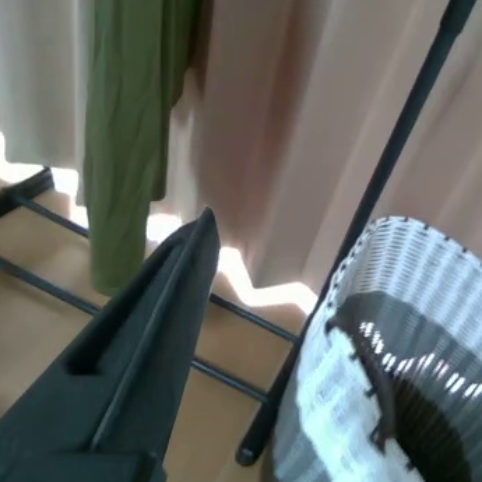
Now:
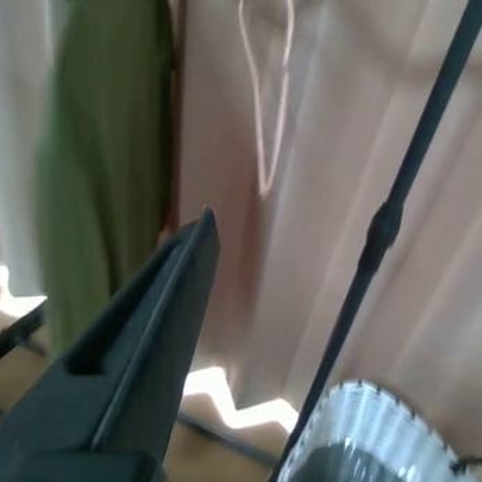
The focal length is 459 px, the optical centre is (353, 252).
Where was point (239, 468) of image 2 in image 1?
[260, 339]
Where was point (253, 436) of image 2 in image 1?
[270, 315]
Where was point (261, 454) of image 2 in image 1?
[280, 330]
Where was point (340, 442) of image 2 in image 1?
[377, 290]
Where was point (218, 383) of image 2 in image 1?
[234, 263]
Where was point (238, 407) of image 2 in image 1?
[255, 285]
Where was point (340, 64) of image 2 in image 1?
out of view
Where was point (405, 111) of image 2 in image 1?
out of view
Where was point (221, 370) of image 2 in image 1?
[237, 251]
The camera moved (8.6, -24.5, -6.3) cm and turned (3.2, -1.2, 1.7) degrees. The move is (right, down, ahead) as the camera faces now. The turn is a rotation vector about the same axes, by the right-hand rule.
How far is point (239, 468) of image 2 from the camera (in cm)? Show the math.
Same point in image 1: (260, 339)
Lens distortion: small
Corrected for the turn = (260, 339) rotated by (-3.2, 1.2, -1.7) degrees = (272, 368)
Disparity in y = 368 - 468 = -100 px
Pixels from centre = 368 - 252 = 116 px
Depth = (focal length · move down - pixels from centre · move ahead) / disparity = (459 · (-24.5) - 116 · (-6.3)) / (-100) = (-11245.5 - (-730.8)) / (-100) = -10514.7 / (-100) = 105.1 cm
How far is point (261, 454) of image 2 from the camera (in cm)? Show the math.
Same point in image 1: (280, 330)
Lens distortion: small
Corrected for the turn = (280, 330) rotated by (-3.2, 1.2, -1.7) degrees = (292, 358)
Disparity in y = 358 - 454 = -96 px
Pixels from centre = 358 - 252 = 106 px
Depth = (focal length · move down - pixels from centre · move ahead) / disparity = (459 · (-24.5) - 106 · (-6.3)) / (-96) = (-11245.5 - (-667.8)) / (-96) = -10577.7 / (-96) = 110.2 cm
